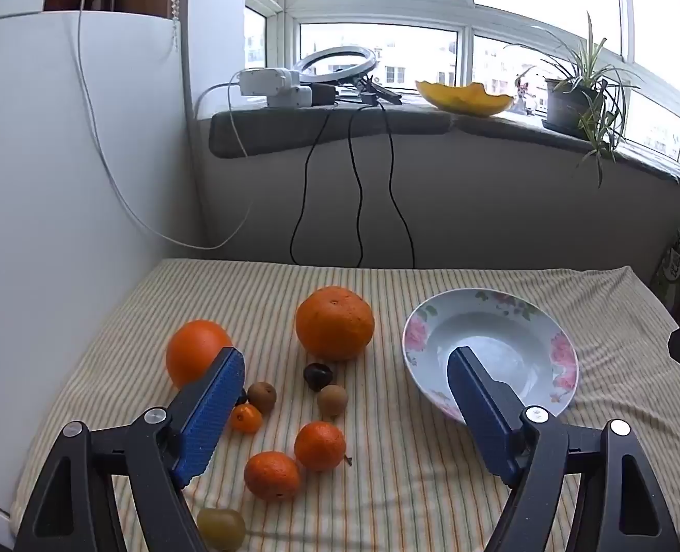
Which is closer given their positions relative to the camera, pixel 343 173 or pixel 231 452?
pixel 231 452

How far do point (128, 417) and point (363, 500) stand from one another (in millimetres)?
221

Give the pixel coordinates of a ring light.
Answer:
(340, 63)

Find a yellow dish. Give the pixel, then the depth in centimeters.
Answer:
(463, 98), 43.8 centimeters

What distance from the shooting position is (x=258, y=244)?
59.9 centimetres

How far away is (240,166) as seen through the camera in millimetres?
525

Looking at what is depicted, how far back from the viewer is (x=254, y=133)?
0.492 m

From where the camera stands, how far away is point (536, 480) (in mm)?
48

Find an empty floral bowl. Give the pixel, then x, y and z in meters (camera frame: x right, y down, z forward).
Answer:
(490,352), at (0.155, 0.080, 0.294)

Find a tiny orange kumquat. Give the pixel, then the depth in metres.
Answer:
(247, 417), 0.223 metres

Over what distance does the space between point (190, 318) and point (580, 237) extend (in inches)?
29.18

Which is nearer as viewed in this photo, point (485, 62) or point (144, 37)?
point (144, 37)

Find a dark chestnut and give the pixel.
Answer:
[317,375]

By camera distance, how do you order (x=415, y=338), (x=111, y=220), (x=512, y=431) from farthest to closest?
(x=111, y=220)
(x=415, y=338)
(x=512, y=431)

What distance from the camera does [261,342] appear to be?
32.0 centimetres

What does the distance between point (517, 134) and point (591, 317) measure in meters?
0.335

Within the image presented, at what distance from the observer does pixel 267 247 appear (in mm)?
599

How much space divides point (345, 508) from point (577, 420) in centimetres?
22.2

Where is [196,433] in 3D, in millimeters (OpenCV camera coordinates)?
(-39, 43, 72)

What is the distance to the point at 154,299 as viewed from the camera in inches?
14.51

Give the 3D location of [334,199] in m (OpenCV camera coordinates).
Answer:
(-0.010, -0.132, 0.536)

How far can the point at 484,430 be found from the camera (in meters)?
0.076

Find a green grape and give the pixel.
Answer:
[221, 528]
